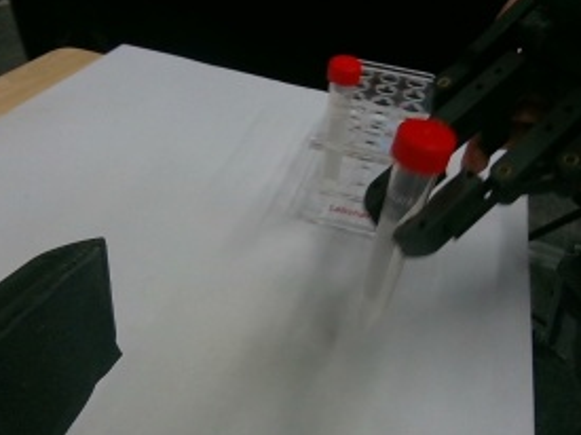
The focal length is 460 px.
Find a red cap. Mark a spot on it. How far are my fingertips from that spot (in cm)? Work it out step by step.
Where the fingertips would meet: pixel (326, 271), depth ~ 11.4 cm
Red cap: pixel (425, 140), depth ~ 16.1 cm
Forward = object depth - fingertip depth = 16.1 - 11.4 = 4.7 cm
Right of the fingertips ~ 3.9 cm
Down from the fingertips ~ -4.3 cm
Total distance = sqrt(forward**2 + right**2 + down**2) = sqrt(4.7**2 + 3.9**2 + (-4.3)**2) = 7.5 cm
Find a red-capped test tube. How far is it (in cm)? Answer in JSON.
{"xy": [345, 66], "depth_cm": 29.3}
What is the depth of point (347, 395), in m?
0.265
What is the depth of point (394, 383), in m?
0.273
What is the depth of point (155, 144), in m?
0.434
